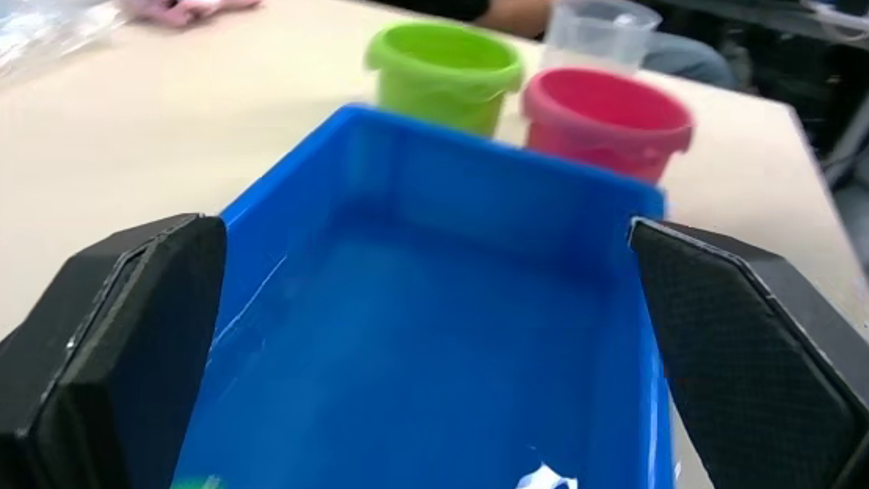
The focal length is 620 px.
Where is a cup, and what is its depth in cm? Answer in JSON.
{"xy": [603, 33], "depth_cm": 54.1}
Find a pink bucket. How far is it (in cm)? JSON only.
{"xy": [612, 132], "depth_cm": 37.2}
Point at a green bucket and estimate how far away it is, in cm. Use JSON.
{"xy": [449, 76], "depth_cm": 41.5}
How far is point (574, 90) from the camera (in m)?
0.464
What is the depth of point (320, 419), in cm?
26.5
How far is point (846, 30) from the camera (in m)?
1.170
